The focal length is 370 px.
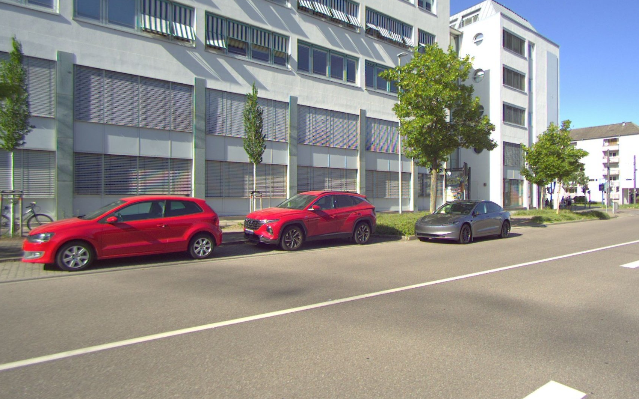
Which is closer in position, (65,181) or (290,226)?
(290,226)

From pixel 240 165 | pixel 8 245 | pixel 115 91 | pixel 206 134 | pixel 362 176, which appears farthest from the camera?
pixel 362 176

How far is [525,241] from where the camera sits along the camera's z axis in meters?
12.1

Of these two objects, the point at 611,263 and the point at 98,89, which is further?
the point at 98,89

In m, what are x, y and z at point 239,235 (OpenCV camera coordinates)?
(-2.63, 1.14, 12.28)

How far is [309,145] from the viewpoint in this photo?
22.6 metres

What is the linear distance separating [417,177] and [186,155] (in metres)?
17.9

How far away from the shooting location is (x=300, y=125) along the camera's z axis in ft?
72.5

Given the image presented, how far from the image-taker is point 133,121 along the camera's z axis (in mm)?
17042

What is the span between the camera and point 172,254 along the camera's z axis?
9177mm

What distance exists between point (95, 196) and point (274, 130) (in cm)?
927

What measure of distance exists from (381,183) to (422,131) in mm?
9463

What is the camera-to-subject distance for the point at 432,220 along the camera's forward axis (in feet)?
40.2

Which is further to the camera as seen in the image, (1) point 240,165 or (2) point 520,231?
(1) point 240,165

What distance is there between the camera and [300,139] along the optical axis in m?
22.1

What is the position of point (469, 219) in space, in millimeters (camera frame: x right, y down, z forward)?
(5132, 671, 12408)

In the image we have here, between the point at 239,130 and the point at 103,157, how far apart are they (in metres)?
6.40

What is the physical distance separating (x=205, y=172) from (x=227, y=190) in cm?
148

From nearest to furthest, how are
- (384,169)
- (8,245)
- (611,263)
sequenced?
1. (611,263)
2. (8,245)
3. (384,169)

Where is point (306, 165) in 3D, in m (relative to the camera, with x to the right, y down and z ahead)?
(-0.78, -1.99, 22.65)

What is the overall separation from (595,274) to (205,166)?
660 inches

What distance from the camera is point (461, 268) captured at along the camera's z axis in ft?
24.6

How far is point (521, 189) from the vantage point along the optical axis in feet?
125
